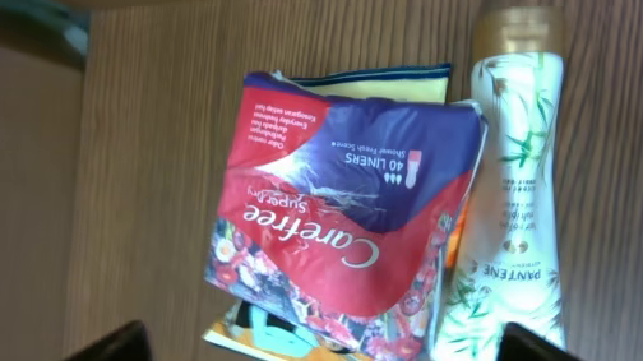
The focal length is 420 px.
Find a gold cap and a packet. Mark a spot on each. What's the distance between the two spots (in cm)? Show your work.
Gold cap: at (517, 29), depth ≈ 22.0 cm
Packet: at (348, 169), depth ≈ 20.2 cm
Gap across the image ≈ 11.8 cm
Depth gap = 22.0 - 20.2 = 1.8 cm
Total distance = √(gap across the image² + depth gap²) = √(11.8² + 1.8²) = 11.9 cm
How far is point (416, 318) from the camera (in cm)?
19.4
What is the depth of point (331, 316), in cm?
20.4
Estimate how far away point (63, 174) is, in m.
0.421
